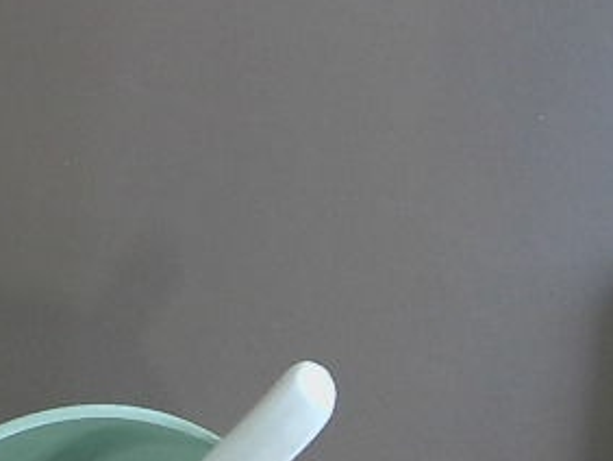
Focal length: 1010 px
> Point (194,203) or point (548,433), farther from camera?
Point (548,433)
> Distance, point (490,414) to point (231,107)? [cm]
About 14.2 centimeters
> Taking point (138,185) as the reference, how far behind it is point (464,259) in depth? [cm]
About 4.8 centimeters
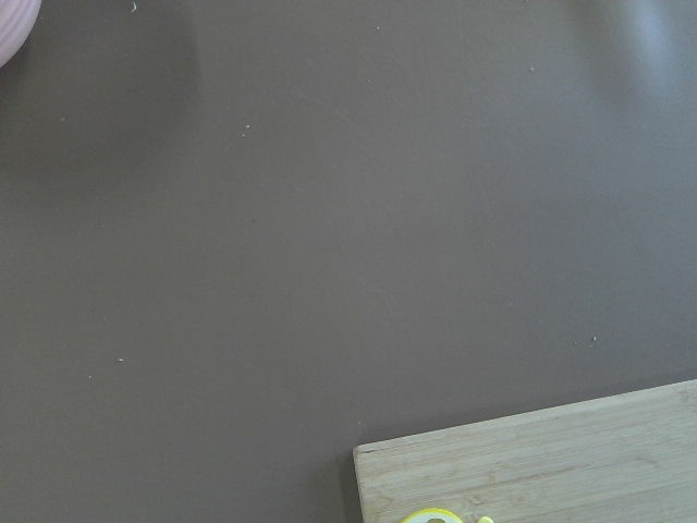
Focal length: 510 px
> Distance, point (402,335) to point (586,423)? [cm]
About 14.1 centimeters
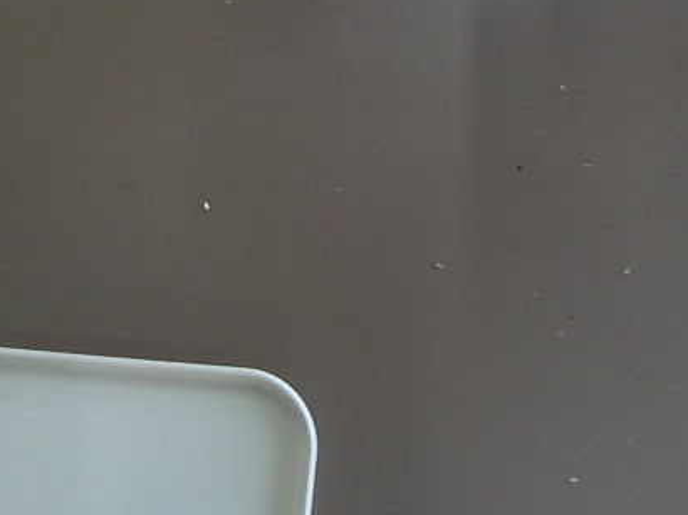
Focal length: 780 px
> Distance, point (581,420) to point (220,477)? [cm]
About 16.3 centimeters
